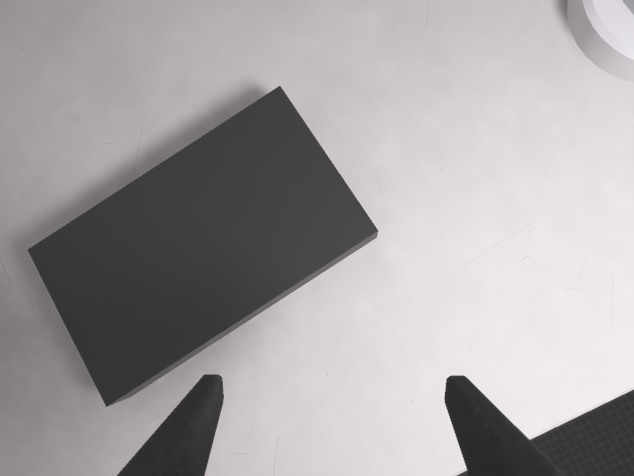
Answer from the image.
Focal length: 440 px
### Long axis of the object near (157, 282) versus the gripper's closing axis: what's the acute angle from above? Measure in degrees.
approx. 33 deg

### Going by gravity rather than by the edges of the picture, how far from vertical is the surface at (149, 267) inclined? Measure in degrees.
approx. 90 deg

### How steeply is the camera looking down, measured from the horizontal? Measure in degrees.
approx. 80 deg

